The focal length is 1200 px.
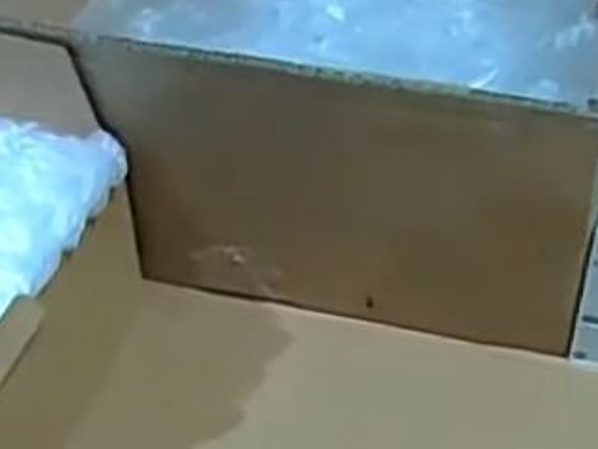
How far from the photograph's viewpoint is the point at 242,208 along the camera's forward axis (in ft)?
1.717

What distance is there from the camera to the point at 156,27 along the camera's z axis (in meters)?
0.631

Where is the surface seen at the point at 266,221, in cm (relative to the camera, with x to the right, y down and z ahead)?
(-1.4, -0.2, 52.8)

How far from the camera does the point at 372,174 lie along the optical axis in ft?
1.621

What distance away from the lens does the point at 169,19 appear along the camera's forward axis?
63.7cm

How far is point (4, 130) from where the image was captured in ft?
1.665

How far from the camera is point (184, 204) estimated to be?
529 mm

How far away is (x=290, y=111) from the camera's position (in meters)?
0.479

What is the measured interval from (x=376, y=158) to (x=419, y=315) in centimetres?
9.7

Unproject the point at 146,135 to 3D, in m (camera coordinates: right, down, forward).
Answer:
(-0.065, -0.038, 0.507)

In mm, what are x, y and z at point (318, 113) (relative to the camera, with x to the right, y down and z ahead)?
(8, -45, 476)

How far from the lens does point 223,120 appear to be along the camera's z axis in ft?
1.611

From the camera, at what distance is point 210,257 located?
55.4 cm
